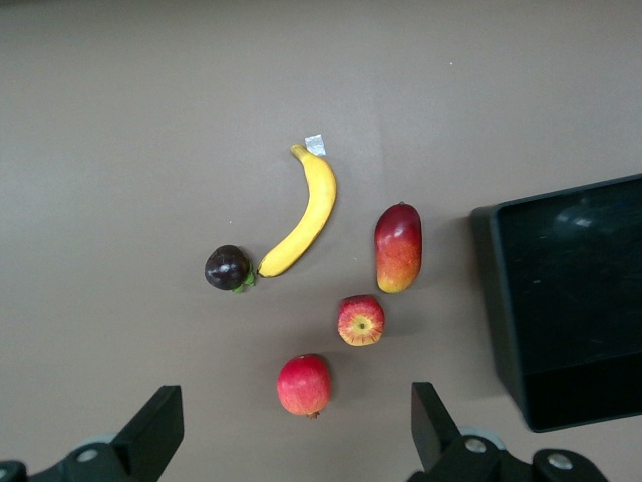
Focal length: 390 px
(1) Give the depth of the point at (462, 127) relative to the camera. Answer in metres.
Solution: 0.531 metres from the camera.
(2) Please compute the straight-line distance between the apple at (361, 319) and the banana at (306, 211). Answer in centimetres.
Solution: approx 17.0 centimetres
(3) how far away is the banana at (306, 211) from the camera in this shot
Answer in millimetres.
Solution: Depth: 555 millimetres.
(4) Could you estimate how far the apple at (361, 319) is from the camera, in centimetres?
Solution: Somewhere near 51.2 centimetres.
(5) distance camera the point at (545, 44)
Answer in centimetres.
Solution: That's 51.3 centimetres.
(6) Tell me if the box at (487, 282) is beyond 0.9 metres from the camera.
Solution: nope
